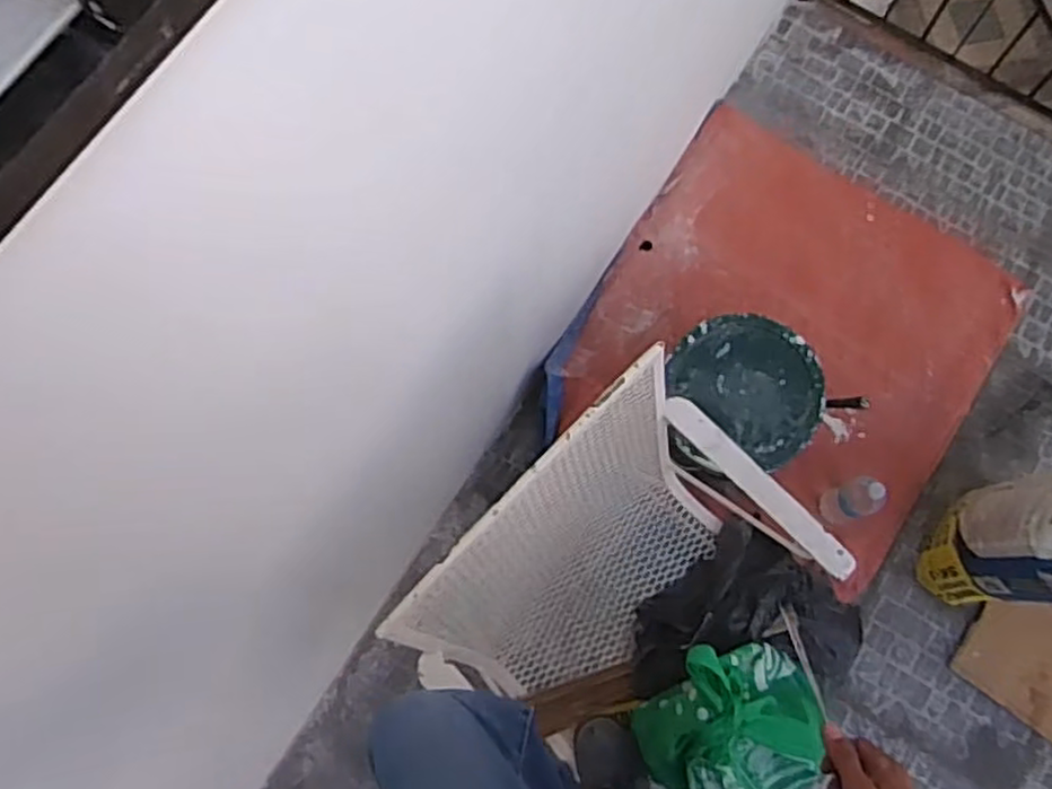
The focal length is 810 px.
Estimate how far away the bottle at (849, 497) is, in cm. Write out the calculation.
Edges: (820, 514), (886, 489)
True span: about 14.8 cm
Span in pixels = sqrt((886 - 820)^2 + (514 - 489)^2) = 71 px
Depth = focal length * true span / span in pixels = 810 * 14.8 / 71 = 168.8 cm
